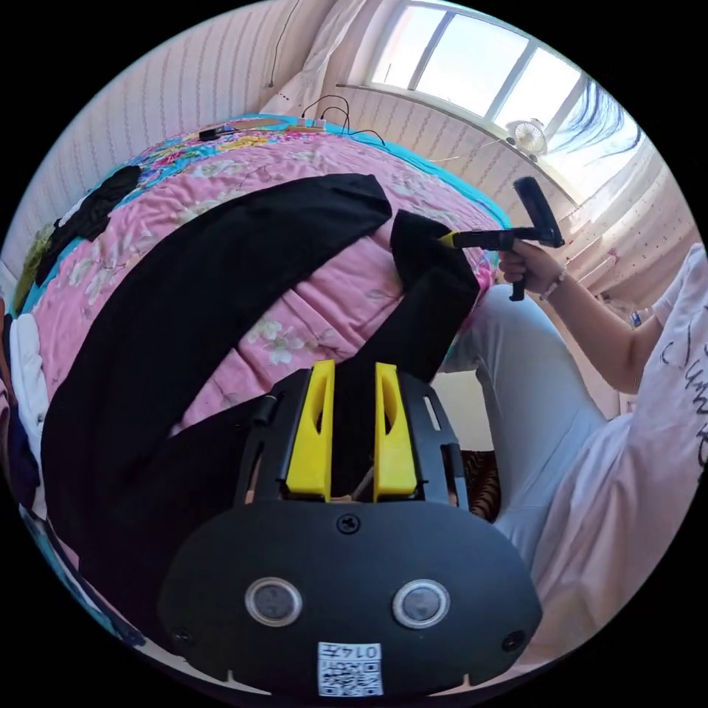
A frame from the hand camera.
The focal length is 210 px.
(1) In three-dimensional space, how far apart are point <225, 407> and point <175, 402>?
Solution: Somewhere around 66 mm.
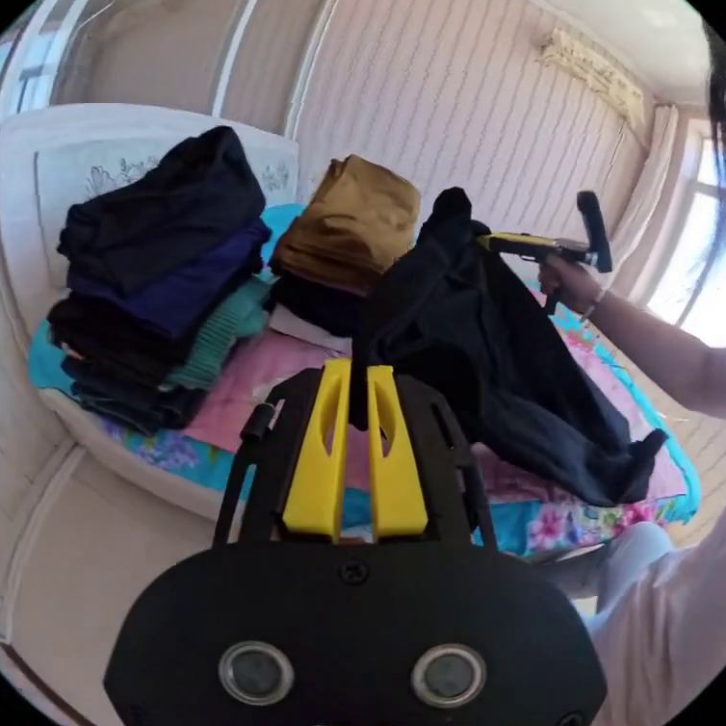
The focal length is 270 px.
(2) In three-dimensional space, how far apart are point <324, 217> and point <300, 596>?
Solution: Somewhere around 563 mm.
